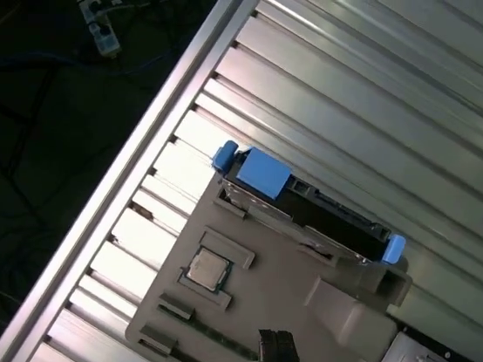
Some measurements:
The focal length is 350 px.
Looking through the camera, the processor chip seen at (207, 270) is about 33 cm away.
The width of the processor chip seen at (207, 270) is 3 cm.
